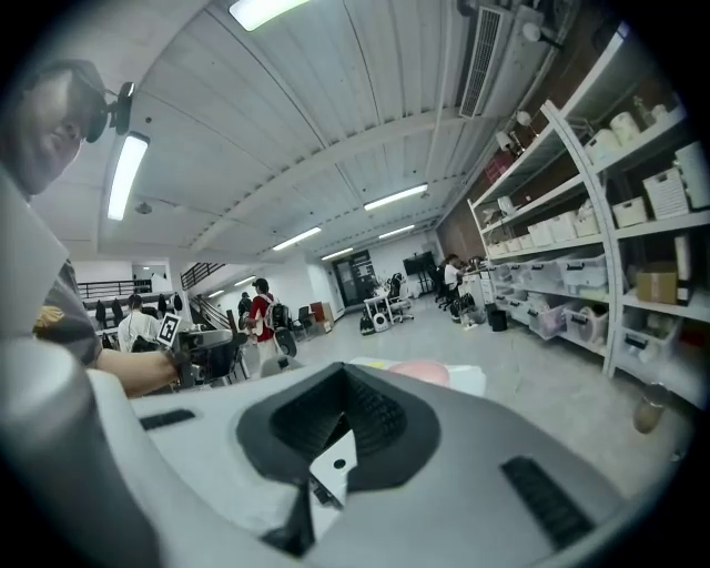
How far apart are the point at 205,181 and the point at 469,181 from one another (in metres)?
4.611

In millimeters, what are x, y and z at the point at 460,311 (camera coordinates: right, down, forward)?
(2036, 508, 2710)

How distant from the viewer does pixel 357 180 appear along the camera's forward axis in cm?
266.9

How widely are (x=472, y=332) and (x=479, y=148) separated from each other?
3233mm

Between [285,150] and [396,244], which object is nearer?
[285,150]

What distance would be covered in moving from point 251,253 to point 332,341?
340.7 centimetres

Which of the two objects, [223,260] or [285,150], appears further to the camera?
[223,260]

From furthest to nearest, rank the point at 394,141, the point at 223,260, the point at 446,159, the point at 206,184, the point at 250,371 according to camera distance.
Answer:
the point at 223,260
the point at 250,371
the point at 446,159
the point at 394,141
the point at 206,184

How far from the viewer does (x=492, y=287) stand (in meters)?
2.577

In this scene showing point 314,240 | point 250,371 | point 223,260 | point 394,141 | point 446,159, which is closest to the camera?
point 394,141

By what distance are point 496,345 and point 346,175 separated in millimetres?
3280

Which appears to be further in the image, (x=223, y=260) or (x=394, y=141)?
(x=223, y=260)

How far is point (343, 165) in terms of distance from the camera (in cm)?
221.7

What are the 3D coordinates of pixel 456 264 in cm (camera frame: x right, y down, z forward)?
(273.5, -47.8, 384.1)

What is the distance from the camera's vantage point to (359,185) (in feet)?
9.358

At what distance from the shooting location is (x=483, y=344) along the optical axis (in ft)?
6.011

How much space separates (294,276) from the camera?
5.187 m

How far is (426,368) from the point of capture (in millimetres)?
537

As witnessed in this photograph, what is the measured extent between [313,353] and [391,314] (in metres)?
2.056

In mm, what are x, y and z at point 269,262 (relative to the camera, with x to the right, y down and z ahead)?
(-2485, -653, 4919)

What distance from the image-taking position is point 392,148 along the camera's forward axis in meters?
2.014

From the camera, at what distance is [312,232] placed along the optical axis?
3.392 metres

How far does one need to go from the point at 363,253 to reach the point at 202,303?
645.3 cm
